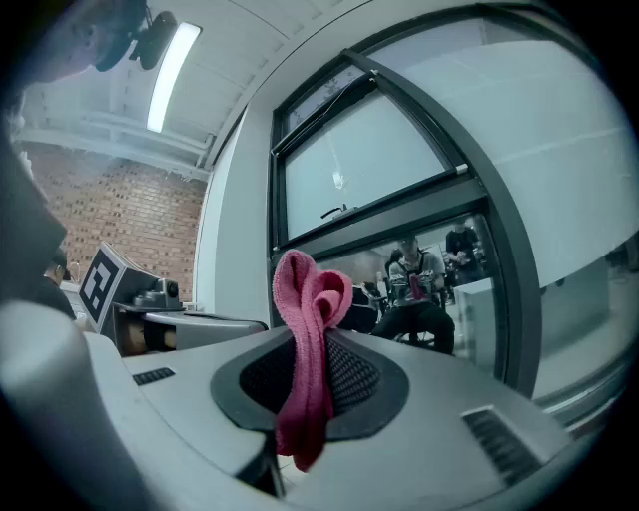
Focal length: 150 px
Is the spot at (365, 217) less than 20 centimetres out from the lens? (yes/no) No.
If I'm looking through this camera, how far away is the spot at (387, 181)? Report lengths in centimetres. 52.9 centimetres.
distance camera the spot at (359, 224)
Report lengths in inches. 20.0 inches.
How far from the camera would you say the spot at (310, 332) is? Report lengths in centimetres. 9.3 centimetres.
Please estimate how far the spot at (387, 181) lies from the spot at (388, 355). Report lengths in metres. 0.627 metres.
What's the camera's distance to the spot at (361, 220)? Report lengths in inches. 20.0 inches.
